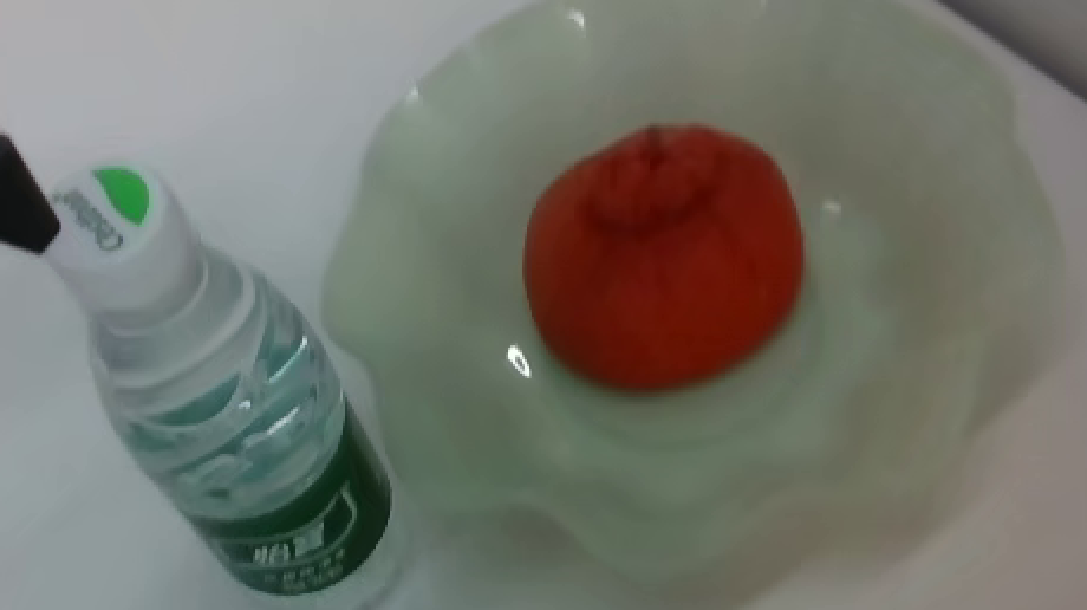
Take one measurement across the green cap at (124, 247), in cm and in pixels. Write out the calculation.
Real size ≈ 3.4 cm
Edge pixels: (124, 164), (124, 313)
Size in the image = 313 - 164 = 149 px
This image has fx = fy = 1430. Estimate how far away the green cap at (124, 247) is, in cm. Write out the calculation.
Distance from the camera = focal length · real size / size in the image = 1430 · 3.4 / 149 = 32.6 cm
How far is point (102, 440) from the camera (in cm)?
51.8
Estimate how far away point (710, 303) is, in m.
0.440
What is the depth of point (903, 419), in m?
0.415
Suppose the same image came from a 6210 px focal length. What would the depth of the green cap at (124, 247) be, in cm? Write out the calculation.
Distance from the camera = focal length · real size / size in the image = 6210 · 3.4 / 149 = 141.7 cm
